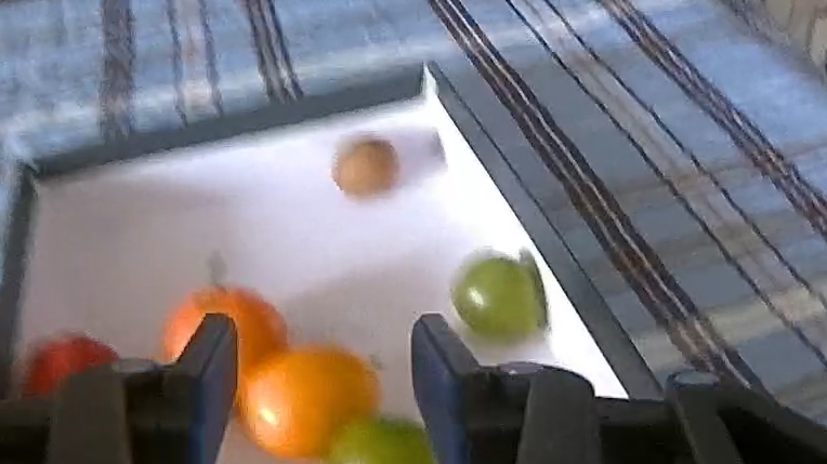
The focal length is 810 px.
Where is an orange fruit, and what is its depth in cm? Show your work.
Position in the image: (306, 392)
Opposite edges: (256, 442), (355, 355)
Span in pixels = √((355 - 256)² + (442 - 355)²) = 132 px
Actual span ≈ 3.7 cm
Depth = focal length · actual span / span in pixels = 810 · 3.7 / 132 = 22.7 cm
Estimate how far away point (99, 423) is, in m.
0.078
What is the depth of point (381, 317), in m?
0.268
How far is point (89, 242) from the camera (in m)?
0.307
